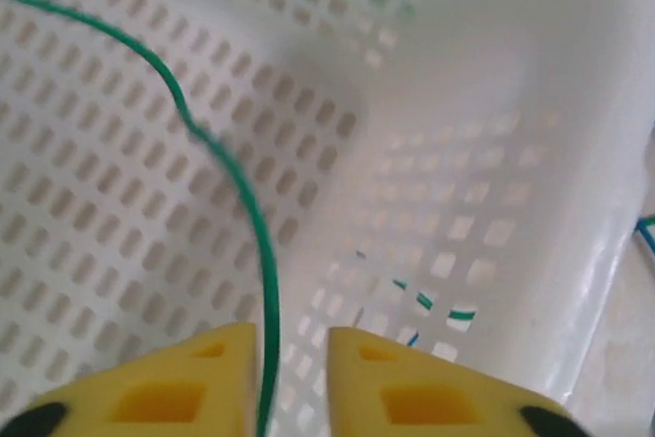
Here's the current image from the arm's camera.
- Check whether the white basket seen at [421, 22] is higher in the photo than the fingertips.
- Yes.
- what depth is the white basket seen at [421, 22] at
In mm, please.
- About 171 mm.
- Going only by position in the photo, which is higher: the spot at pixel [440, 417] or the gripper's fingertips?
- In the photo, the gripper's fingertips appear higher than the spot at pixel [440, 417].
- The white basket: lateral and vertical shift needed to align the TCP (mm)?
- Correction is 41 mm to the right and 35 mm up.
